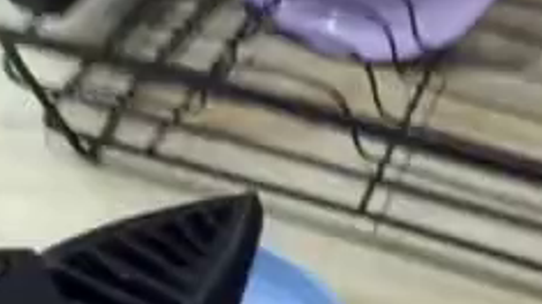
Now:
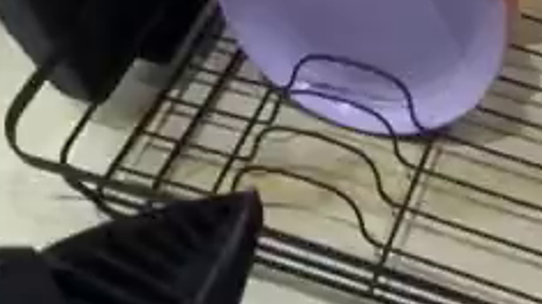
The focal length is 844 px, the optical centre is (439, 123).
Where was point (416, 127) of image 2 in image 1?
[417, 42]
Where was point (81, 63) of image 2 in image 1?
out of view
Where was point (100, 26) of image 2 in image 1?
out of view
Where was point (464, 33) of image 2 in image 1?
out of view
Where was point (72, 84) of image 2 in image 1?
out of view
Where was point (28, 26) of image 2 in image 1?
out of view
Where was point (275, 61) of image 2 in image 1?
out of view
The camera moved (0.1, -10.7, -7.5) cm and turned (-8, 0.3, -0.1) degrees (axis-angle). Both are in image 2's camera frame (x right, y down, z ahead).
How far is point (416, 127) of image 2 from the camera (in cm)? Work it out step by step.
In image 1: (417, 42)
Lens distortion: small
With the camera's turn undone = (417, 42) rotated by (8, -0.3, 0.1) degrees = (412, -79)
Shift in y = -79 − 127 = -206 px
Pixels from centre = -79 − 123 = -202 px
Depth = (focal length × move down − pixels from centre × move ahead) / shift = (844 × (-10.7) − (-202) × (-7.5)) / (-206) = (-9030.8 − 1515) / (-206) = -10545.8 / (-206) = 51.2 cm
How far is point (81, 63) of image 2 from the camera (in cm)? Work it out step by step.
In image 1: out of view, so can't triangulate
Depth ≈ 48.0 cm
